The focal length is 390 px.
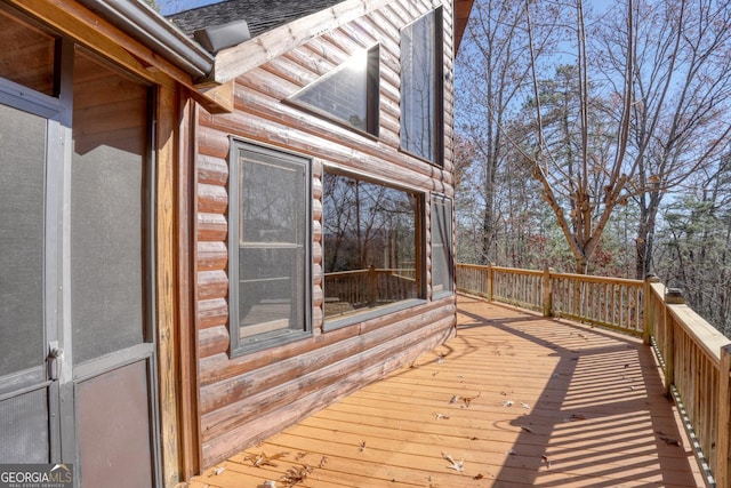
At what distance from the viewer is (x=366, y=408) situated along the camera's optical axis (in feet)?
11.5

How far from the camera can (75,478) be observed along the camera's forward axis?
5.70 feet

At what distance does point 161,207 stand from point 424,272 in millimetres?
3773

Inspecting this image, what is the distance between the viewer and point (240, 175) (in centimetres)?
282

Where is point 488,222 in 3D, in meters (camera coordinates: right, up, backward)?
(5.17, 0.91, -16.31)

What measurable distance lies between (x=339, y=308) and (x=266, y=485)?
3.92 m

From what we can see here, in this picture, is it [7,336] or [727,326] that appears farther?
[727,326]

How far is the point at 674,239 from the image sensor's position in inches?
580

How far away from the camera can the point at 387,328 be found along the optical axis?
445 cm

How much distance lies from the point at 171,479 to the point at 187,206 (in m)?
1.62

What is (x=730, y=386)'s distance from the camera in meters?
1.88

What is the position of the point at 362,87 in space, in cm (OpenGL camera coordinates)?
(-3, 177, -439)

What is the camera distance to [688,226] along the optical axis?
559 inches

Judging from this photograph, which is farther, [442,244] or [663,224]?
[663,224]

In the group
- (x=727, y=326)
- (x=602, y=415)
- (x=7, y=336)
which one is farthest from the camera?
(x=727, y=326)

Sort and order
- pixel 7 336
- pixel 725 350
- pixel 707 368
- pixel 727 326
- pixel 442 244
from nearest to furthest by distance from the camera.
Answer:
pixel 7 336
pixel 725 350
pixel 707 368
pixel 442 244
pixel 727 326

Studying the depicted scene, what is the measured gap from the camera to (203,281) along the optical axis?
8.21 feet

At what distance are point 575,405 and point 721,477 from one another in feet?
5.51

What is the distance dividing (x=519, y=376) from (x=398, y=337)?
4.69 ft

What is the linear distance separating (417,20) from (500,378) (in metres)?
4.90

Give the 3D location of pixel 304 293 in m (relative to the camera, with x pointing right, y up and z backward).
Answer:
(-0.52, -0.42, -3.30)

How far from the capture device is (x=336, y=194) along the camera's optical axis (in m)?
6.71
